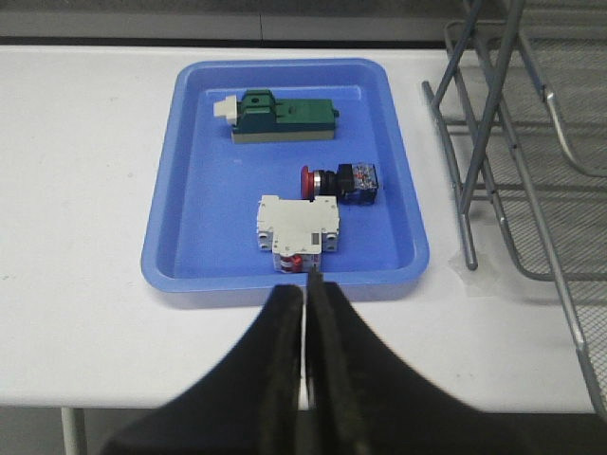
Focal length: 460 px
* **pixel (54, 222) camera distance:** 47.9 cm
* **more remote of pixel (6, 201) and pixel (193, 100):** pixel (193, 100)
* **camera range to pixel (218, 432):** 5.8 cm
